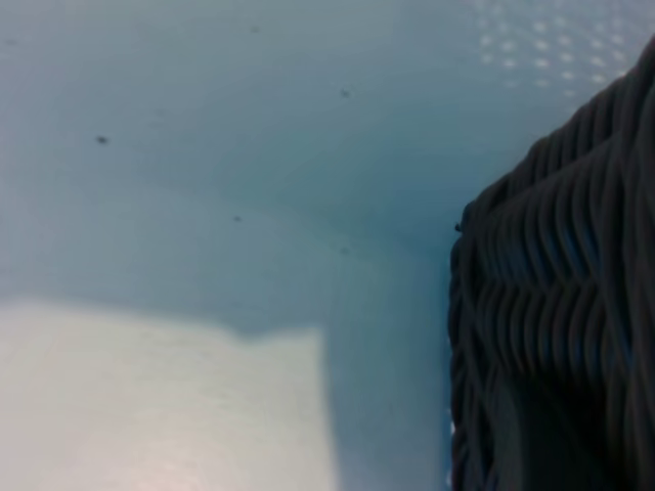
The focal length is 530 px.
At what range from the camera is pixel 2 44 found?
0.366 feet

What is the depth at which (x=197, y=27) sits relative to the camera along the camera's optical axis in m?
0.124

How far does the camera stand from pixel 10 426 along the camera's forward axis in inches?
4.79

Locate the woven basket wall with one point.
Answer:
[564,327]

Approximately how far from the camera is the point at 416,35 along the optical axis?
13.9 centimetres

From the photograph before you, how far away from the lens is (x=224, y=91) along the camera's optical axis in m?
0.127

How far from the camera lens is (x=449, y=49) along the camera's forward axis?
143 millimetres

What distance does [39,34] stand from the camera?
0.374ft

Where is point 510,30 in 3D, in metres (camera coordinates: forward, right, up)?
(0.147, 0.049, 0.056)

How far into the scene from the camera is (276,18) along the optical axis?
12.9 cm
